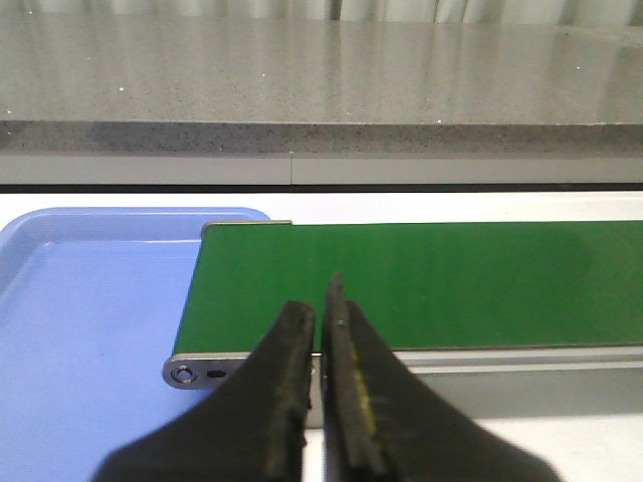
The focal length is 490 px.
<question>At what distance from the camera does the surface at (49, 363) appear?</question>
<answer>38.5 cm.</answer>
<question>I want to know how far the surface at (404, 167) is from the surface at (372, 262).</question>
<answer>25.1 cm.</answer>
<question>What's the z-distance of the surface at (372, 262) from the camera?</question>
<answer>39.5 cm.</answer>
<question>Range to the surface at (206, 227)?</question>
<answer>43.2 cm.</answer>
<question>How far into the scene is the surface at (247, 325), counting from the camera?</question>
<answer>33.4 cm.</answer>
<question>which one closer to camera, the surface at (435, 426) or the surface at (404, 167)?</question>
<answer>The surface at (435, 426).</answer>
<question>Please report the distance between the lens and the surface at (556, 127).</question>
<answer>58.7 cm.</answer>
